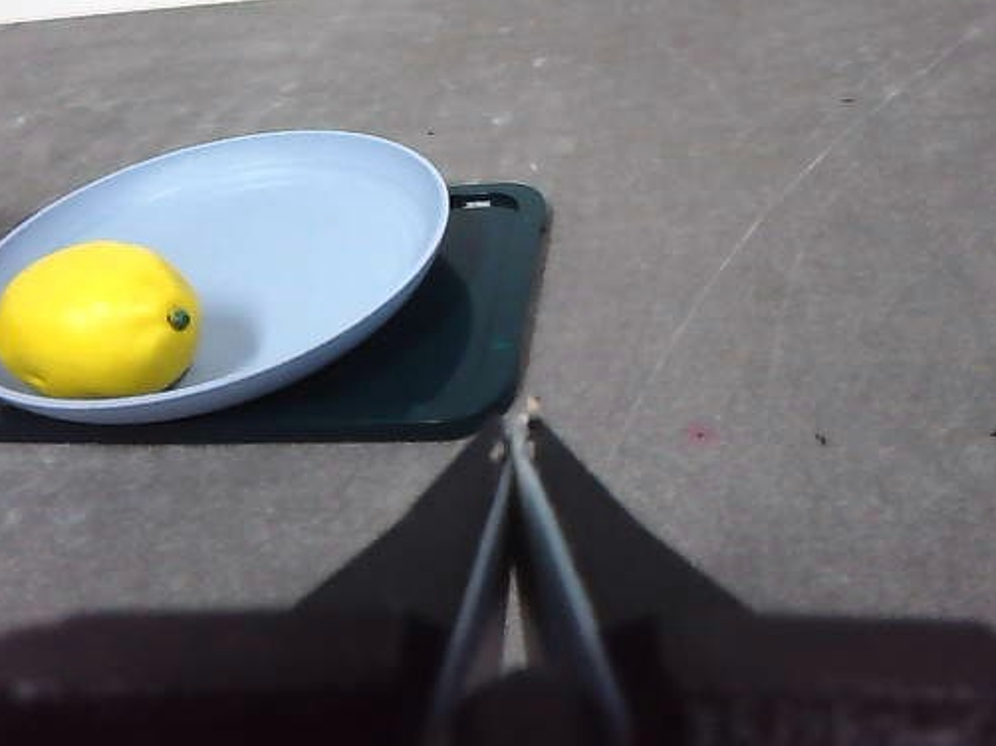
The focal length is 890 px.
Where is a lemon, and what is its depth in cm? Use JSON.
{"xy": [98, 320], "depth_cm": 29.5}
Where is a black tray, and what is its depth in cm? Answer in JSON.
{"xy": [443, 364], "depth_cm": 32.8}
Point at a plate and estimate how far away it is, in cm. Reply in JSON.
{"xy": [302, 235], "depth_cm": 40.4}
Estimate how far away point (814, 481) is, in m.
0.270
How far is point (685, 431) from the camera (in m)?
0.293
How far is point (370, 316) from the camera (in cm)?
31.0
